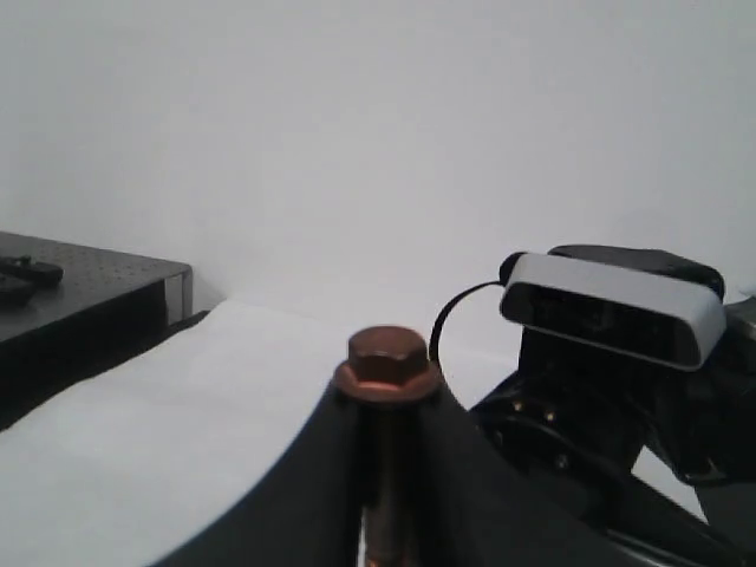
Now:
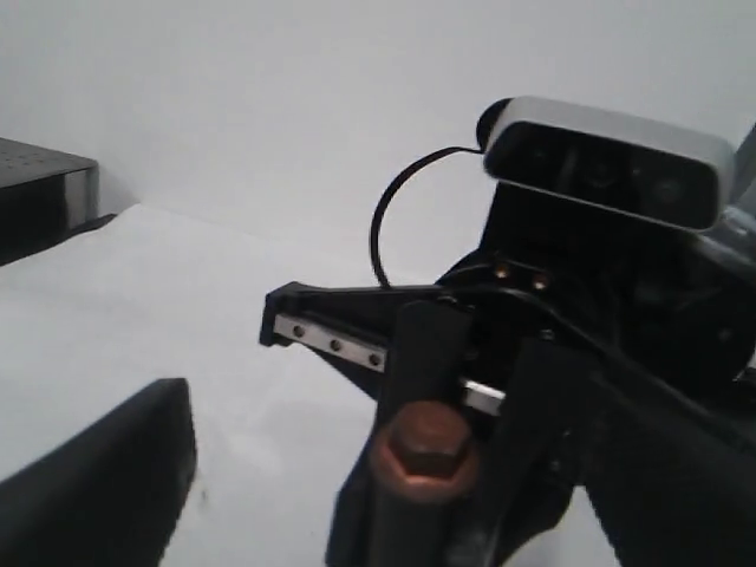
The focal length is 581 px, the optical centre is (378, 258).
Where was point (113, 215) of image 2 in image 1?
[206, 312]
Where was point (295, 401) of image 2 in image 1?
hidden
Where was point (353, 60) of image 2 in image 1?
[410, 160]
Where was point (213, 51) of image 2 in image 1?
[286, 163]
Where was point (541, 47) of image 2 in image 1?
[586, 134]
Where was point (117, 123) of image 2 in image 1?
[207, 230]
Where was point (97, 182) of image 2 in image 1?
[191, 283]
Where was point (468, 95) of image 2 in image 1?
[519, 182]
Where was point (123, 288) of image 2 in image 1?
[215, 383]
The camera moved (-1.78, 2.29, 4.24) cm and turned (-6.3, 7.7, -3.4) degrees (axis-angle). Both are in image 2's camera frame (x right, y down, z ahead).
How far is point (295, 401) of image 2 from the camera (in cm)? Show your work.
Same point in image 1: hidden, so can't triangulate
Depth by eye ≈ 43.5 cm
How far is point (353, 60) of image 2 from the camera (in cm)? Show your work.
Same point in image 1: (410, 160)
Lens distortion: small
Without the rotation = (410, 160) rotated by (6.3, -7.7, 3.4) degrees = (339, 92)
Shift in y = 92 - 60 = 32 px
Pixels from centre = 92 - 258 = -166 px
Depth = (focal length · move down - pixels from centre · move ahead) / shift = (581 · 2.29 - (-166) · 4.24) / 32 = (1330.49 - (-703.84)) / 32 = 2034.33 / 32 = 63.6 cm
